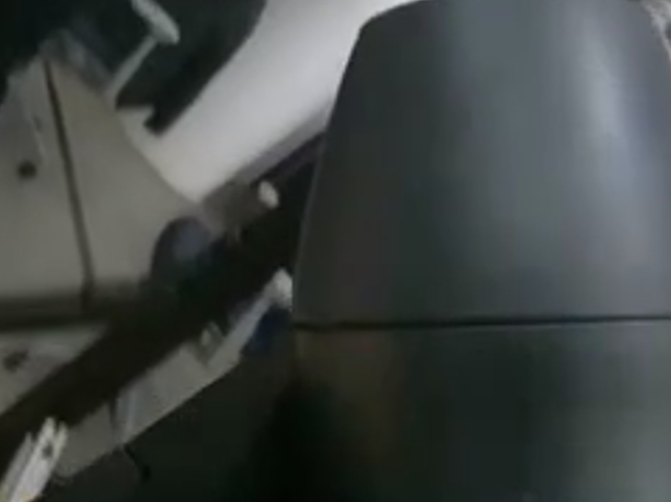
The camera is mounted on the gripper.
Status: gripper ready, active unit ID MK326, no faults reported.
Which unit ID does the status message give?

MK326

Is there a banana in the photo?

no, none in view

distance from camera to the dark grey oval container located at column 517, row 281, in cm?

The image puts the dark grey oval container located at column 517, row 281 at a depth of 7.9cm.

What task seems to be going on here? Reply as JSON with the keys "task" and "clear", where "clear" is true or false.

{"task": "unknown", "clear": false}

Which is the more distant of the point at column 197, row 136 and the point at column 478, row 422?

Comparing how far the point at column 197, row 136 and the point at column 478, row 422 are from the camera, the farther is the point at column 197, row 136.

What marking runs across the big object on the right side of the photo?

a thin dark horizontal line

